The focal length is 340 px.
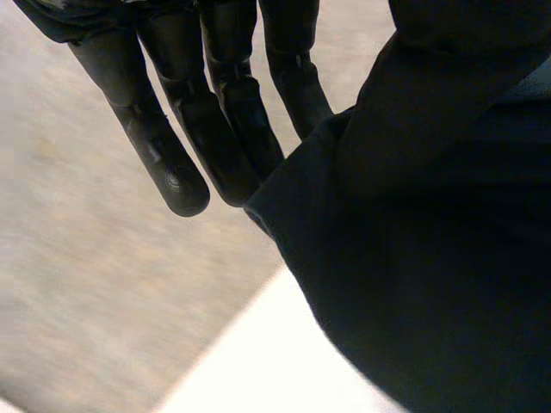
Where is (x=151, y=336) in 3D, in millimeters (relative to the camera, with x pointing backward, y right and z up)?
(-548, -203, -208)

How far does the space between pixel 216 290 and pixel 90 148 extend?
29.5 centimetres

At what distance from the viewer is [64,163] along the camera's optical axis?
19.56 inches

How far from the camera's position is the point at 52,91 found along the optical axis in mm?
487

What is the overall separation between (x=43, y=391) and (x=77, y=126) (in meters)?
0.413

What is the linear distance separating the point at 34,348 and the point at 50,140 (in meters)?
0.317

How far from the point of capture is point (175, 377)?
56.2 cm

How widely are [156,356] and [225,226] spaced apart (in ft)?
0.796

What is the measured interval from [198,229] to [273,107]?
0.775ft

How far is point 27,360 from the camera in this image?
51.0cm

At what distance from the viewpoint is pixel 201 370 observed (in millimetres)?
542

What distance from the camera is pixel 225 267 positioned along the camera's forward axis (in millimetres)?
566

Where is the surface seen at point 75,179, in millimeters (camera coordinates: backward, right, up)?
(-502, -301, 45)

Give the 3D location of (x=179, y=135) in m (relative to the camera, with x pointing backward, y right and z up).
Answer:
(-0.535, -0.154, 0.117)

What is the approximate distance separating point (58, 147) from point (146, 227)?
0.562ft

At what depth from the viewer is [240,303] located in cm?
57.6

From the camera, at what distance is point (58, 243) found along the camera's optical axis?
504 mm

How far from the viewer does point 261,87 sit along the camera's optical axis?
55.7cm
